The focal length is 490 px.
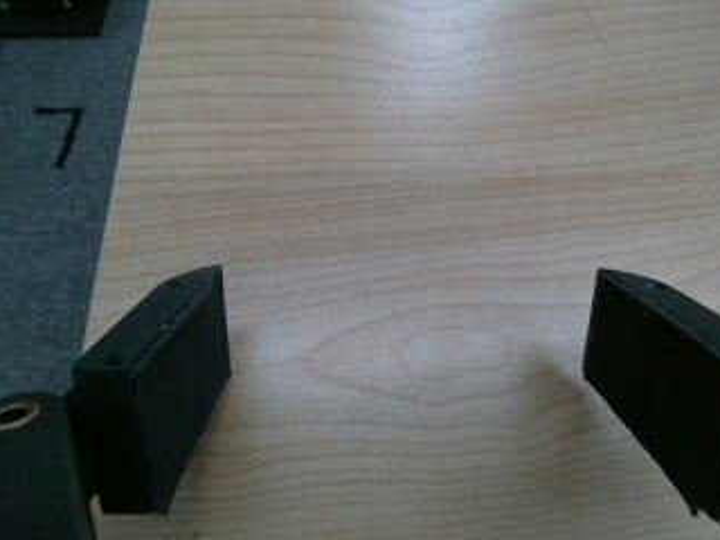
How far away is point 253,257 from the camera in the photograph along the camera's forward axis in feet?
0.386

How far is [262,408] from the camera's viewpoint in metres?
0.101

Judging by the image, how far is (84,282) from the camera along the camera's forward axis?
2.887ft

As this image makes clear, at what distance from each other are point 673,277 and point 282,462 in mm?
102

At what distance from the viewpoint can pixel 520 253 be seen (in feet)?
0.398

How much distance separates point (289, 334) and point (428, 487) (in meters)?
0.043

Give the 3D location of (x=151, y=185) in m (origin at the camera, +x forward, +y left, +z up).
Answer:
(0.126, 0.054, 0.022)

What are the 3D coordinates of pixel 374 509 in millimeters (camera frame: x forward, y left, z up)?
(93, -3, -46)

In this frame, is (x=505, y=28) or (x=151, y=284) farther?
(x=505, y=28)

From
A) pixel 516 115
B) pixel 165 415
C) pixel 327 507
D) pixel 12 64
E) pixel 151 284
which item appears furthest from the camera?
pixel 12 64

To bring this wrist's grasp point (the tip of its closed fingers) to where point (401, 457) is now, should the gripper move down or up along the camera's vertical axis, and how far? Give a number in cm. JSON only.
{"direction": "down", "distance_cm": 3.0}

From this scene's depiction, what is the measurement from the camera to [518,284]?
0.117 metres

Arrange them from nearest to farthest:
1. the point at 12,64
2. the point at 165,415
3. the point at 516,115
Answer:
1. the point at 165,415
2. the point at 516,115
3. the point at 12,64

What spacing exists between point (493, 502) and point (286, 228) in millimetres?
76

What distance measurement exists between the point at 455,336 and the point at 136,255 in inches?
3.04

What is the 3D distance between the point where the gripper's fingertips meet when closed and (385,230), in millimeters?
20

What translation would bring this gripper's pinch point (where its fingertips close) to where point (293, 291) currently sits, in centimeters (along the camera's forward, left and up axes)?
(0.0, 2.6, 0.3)

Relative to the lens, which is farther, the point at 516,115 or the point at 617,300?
the point at 516,115

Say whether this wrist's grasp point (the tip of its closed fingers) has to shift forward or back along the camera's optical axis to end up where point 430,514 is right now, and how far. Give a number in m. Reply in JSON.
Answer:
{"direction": "back", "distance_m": 0.021}

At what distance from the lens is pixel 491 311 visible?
0.371 ft

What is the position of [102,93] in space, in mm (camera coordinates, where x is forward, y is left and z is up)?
(1098, 579, 398)

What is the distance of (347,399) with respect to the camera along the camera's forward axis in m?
0.102

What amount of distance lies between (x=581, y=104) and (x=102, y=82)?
4.023 feet

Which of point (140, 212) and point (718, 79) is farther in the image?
point (718, 79)

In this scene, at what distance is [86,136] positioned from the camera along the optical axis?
40.87 inches

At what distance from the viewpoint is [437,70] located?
0.151 meters
